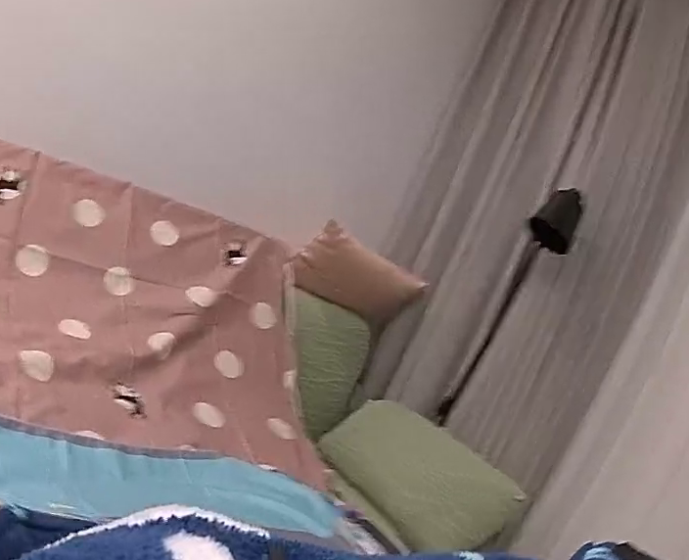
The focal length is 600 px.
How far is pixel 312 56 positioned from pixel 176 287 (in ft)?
2.56

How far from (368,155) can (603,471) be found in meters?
1.11

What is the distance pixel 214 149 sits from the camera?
153.6 centimetres

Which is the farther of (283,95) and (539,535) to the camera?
(283,95)

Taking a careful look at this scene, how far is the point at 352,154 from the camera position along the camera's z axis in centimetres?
180.2

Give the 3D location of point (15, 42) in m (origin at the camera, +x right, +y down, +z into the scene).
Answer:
(-0.705, -0.588, 1.163)

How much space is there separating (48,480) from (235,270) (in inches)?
32.34

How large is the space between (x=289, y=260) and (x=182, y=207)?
0.34 meters

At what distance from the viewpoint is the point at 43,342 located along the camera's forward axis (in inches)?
38.57

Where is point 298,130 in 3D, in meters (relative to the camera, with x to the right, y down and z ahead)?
(-0.116, -0.425, 1.675)

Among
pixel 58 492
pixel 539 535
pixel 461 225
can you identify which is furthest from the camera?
pixel 461 225

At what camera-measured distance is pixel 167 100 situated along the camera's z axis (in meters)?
1.43

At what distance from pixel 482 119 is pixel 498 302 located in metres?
0.61

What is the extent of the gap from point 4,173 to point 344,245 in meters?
0.89

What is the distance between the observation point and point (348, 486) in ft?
4.71

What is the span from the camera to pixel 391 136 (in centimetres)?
187.0

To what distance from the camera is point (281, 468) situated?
1.18 meters

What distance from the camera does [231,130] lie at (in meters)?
1.55

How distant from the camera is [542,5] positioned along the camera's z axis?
178.8 cm

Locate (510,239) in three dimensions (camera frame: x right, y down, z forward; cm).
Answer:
(47.3, -12.9, 168.2)

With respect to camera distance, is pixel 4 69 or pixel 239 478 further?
pixel 4 69

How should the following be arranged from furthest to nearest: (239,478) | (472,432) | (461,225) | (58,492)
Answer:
1. (461,225)
2. (472,432)
3. (239,478)
4. (58,492)

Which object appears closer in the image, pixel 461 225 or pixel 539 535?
pixel 539 535
